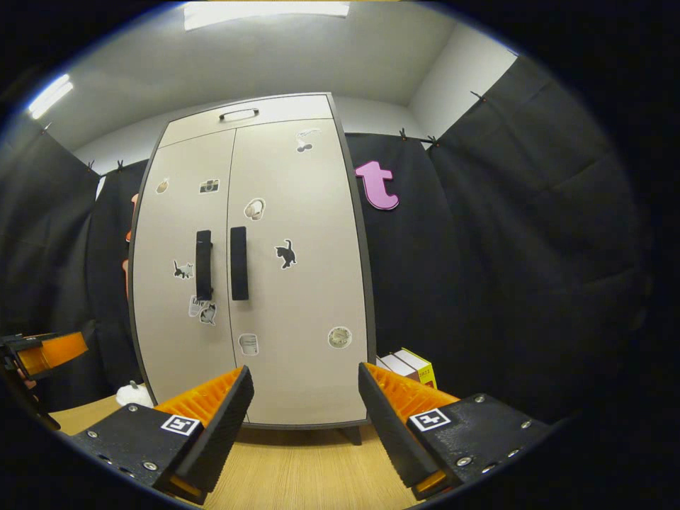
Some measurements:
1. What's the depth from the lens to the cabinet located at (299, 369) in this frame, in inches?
about 14.5 inches
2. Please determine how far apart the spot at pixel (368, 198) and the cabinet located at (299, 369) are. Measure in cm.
about 81.6 centimeters
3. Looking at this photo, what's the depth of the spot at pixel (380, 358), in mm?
about 582 millimeters
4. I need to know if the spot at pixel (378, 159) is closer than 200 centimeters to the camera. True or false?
true
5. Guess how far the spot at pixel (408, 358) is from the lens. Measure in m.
about 0.524 meters
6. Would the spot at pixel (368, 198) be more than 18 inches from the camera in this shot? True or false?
true
